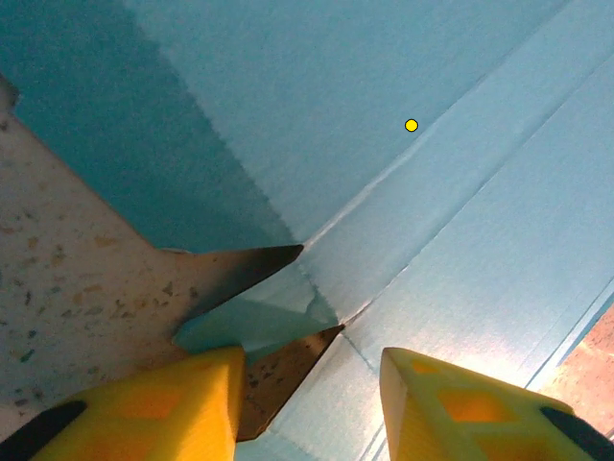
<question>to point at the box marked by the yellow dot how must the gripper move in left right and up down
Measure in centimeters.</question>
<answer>right 3cm / up 5cm</answer>
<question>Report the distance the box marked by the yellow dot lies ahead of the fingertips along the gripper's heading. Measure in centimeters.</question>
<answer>3cm</answer>
